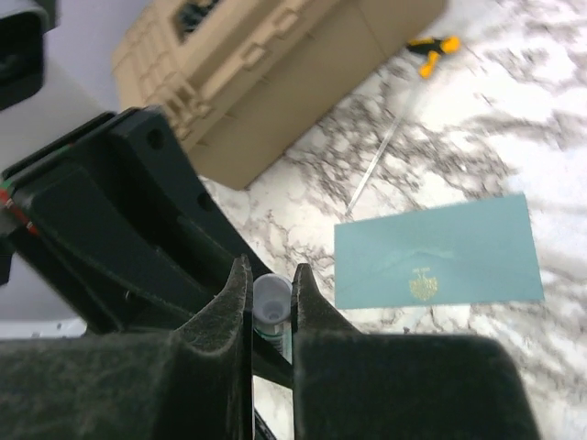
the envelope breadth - 10.7 centimetres
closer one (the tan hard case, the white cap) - the white cap
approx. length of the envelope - 22.0 centimetres
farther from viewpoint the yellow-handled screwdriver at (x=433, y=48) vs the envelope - the yellow-handled screwdriver
